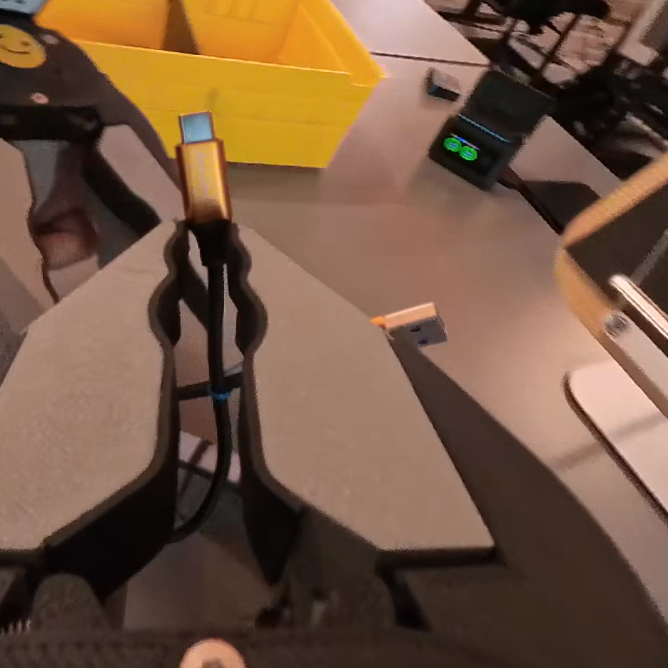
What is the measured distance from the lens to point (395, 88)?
726 mm

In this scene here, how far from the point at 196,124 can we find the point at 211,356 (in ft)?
0.21

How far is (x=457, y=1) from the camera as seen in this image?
3767mm

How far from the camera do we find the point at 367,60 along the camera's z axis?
0.48m

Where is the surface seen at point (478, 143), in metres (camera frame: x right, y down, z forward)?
(0.138, -0.193, 0.602)

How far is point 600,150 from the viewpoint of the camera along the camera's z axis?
2.79m

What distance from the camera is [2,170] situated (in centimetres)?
18.0

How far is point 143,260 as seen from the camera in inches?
4.26

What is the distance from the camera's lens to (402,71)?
0.76 metres

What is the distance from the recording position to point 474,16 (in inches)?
139.81

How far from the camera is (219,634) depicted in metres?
0.06

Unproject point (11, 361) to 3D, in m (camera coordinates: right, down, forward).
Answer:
(-0.050, 0.004, 0.082)

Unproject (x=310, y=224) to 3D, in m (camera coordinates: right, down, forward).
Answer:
(-0.023, -0.095, 0.487)
